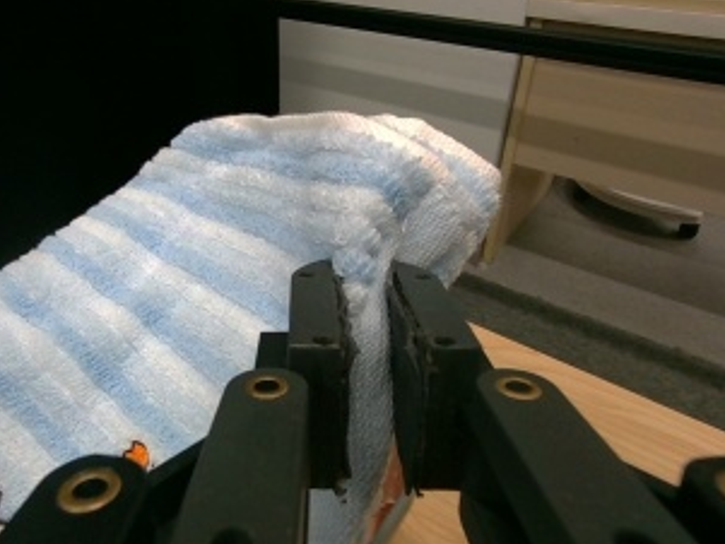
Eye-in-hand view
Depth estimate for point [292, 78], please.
Approximately 59.2 in
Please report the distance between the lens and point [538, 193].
Approximately 69.9 in
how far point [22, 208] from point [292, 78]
Approximately 31.6 in
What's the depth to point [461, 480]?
Approximately 3.1 in
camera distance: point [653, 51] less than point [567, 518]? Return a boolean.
False
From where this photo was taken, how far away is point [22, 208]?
Approximately 43.6 in
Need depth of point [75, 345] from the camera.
Approximately 4.6 in
